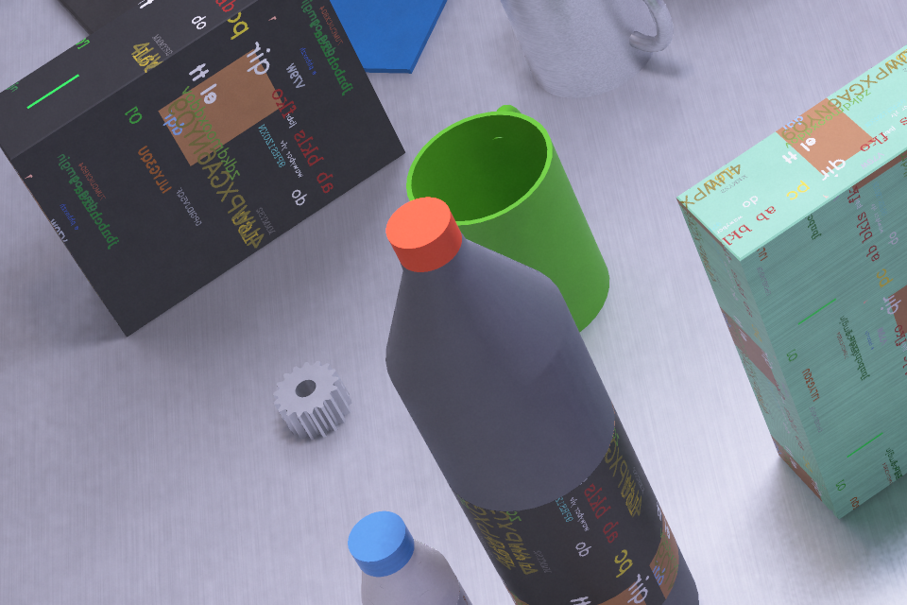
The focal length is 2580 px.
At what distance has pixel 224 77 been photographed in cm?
153.6

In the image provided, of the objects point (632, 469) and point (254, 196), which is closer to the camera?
point (632, 469)

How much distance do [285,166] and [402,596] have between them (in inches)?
16.25

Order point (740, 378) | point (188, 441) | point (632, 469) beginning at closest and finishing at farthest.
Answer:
point (632, 469) → point (740, 378) → point (188, 441)

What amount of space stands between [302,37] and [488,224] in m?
0.211

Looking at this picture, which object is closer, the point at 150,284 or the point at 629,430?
the point at 629,430

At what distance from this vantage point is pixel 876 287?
1249 millimetres

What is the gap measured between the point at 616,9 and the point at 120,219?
328 millimetres

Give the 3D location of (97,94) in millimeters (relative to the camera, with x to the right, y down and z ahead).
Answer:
(-208, -122, 1508)

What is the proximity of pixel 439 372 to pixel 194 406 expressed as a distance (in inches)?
16.82

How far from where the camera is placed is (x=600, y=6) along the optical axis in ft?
5.139

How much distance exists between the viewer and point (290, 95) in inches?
61.69

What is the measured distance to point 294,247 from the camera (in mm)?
1614

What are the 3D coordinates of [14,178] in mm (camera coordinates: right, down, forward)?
(-299, -85, 1752)

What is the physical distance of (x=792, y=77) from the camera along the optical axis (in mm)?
1564

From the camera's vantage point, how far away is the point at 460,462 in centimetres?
119.2

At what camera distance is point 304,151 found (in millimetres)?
1596
